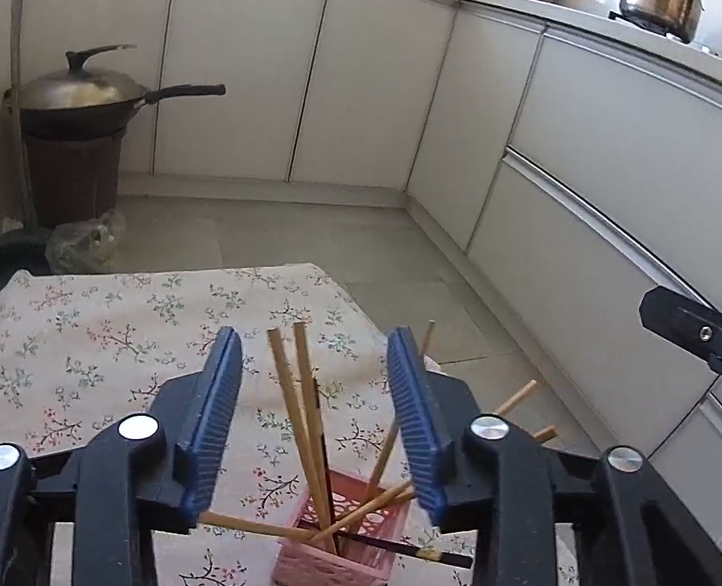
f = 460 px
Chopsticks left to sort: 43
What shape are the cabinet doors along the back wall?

The cabinet doors are rectangular.

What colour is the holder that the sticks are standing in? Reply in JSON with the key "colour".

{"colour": "pink"}

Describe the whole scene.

A dark gripper with blue fingertips reaches over a table covered in a flower-patterned cloth, where several chopsticks lean out of a small basket. Behind the table is a kitchen with pale cabinets and a tiled floor. A covered pan sits on a stand in the back left corner.

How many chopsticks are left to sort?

43 chopsticks

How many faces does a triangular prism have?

A triangular prism has five faces.

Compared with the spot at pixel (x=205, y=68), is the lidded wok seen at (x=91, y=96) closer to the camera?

Yes

